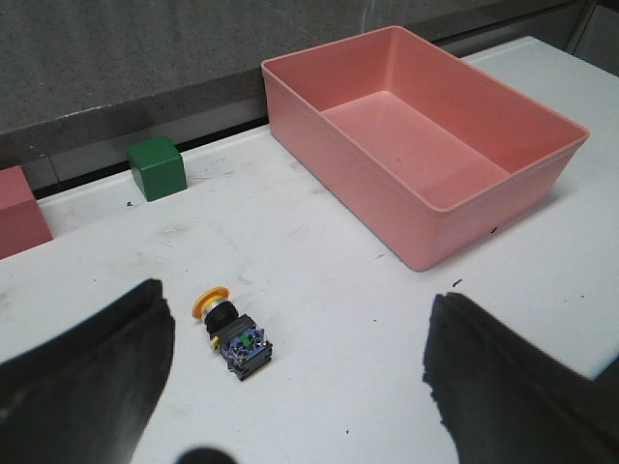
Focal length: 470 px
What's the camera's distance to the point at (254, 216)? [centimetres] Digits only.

53.9

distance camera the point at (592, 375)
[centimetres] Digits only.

42.5

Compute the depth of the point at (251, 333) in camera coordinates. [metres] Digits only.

0.406

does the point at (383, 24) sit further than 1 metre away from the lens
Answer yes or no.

No.

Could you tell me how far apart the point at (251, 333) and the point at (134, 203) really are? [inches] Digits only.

9.1

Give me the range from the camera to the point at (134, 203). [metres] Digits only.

0.541

